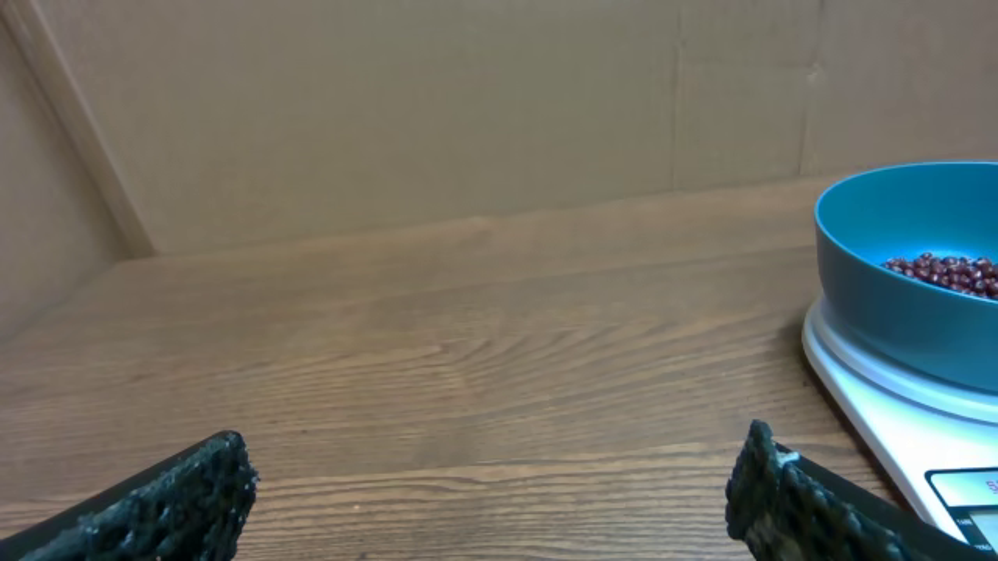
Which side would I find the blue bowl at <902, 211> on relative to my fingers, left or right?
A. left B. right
B

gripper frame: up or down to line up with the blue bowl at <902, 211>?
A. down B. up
A

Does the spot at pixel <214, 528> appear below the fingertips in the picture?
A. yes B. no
A

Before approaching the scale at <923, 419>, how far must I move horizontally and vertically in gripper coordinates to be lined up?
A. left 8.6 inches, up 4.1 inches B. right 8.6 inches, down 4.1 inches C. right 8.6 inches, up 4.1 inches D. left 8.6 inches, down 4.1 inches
B

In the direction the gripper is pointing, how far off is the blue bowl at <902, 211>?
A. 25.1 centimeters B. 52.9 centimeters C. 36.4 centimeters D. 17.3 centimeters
A

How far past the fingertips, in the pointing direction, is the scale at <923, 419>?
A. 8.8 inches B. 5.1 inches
B

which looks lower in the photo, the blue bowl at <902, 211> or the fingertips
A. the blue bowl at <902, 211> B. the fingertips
B

